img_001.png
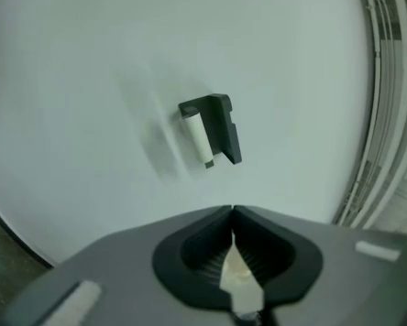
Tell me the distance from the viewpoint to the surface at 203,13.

200 mm

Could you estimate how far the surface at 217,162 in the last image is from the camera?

379 mm

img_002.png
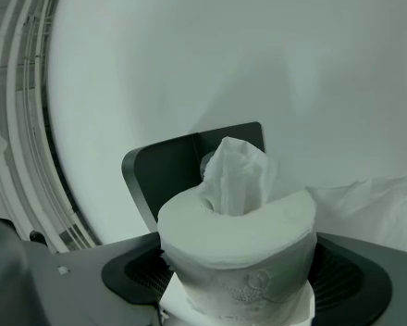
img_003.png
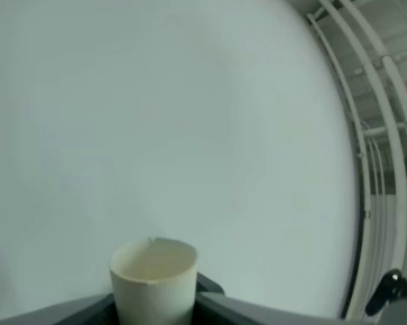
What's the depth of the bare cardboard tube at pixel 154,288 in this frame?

62 mm

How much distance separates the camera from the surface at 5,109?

128 mm

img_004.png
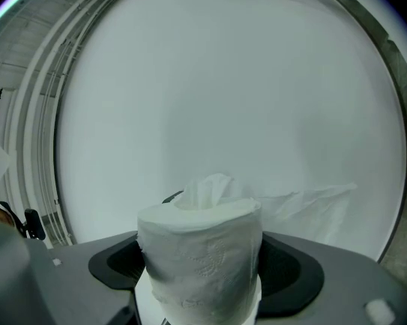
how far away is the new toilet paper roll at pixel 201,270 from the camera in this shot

58 mm

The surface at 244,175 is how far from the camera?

218 mm

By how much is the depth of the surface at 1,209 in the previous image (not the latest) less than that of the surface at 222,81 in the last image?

104 mm

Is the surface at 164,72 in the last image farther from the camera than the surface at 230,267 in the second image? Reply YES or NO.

YES

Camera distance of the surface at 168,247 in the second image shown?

65 mm

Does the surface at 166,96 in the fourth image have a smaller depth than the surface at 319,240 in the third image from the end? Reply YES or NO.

NO

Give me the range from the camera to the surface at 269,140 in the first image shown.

378 mm

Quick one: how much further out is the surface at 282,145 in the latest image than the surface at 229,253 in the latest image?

137 mm

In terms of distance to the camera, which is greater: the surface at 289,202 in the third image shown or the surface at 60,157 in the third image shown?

The surface at 289,202 in the third image shown

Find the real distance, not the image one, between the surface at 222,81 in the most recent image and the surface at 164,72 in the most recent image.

133 mm

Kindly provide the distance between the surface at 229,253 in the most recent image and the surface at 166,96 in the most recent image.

281 mm

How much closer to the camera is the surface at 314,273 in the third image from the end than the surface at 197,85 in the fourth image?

163 mm

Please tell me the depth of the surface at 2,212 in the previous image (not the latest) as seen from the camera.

99 mm

